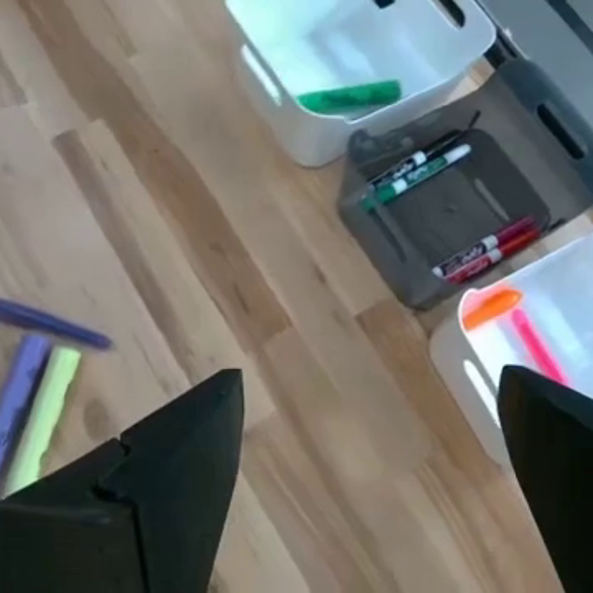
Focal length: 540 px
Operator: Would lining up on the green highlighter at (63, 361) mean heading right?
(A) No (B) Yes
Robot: (A) No
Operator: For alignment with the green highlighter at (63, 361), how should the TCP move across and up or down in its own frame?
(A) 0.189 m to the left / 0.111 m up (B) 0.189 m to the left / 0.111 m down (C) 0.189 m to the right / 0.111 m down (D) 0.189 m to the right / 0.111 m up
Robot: (B) 0.189 m to the left / 0.111 m down
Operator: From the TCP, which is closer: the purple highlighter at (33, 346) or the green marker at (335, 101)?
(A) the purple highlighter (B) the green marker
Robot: (A) the purple highlighter
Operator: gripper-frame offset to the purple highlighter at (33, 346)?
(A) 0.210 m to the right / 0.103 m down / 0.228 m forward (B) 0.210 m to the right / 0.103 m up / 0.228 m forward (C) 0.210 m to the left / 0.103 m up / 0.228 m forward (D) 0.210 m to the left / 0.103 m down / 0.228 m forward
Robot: (D) 0.210 m to the left / 0.103 m down / 0.228 m forward
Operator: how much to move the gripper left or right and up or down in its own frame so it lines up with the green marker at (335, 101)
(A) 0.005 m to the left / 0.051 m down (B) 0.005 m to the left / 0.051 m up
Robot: (B) 0.005 m to the left / 0.051 m up
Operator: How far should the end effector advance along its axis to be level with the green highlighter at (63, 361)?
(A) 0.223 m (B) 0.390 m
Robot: (A) 0.223 m
